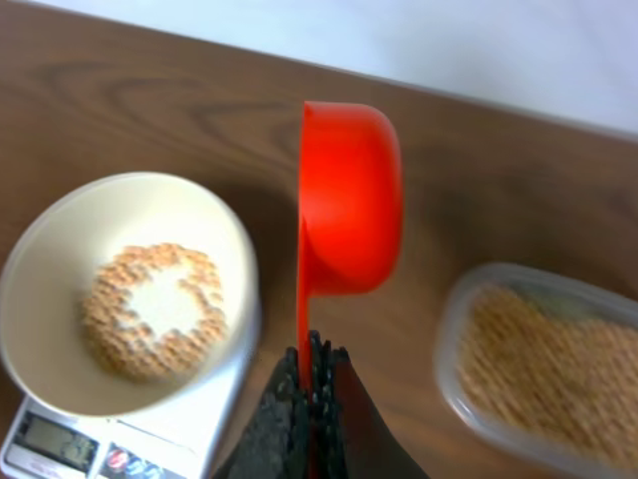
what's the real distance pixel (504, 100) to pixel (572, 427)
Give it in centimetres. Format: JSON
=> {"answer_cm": 31.8}
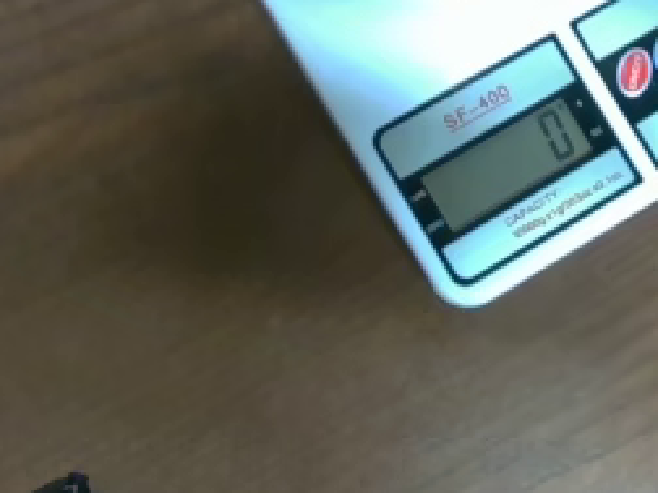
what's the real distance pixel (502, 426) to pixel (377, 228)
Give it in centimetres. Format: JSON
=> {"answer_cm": 7.5}
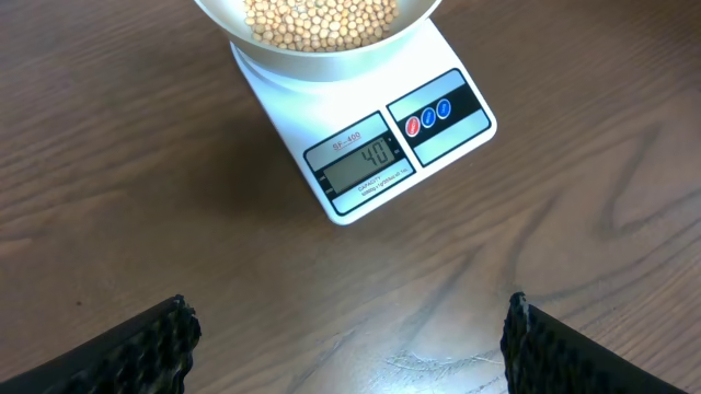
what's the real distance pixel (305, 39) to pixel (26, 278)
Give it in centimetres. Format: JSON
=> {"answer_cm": 26.5}
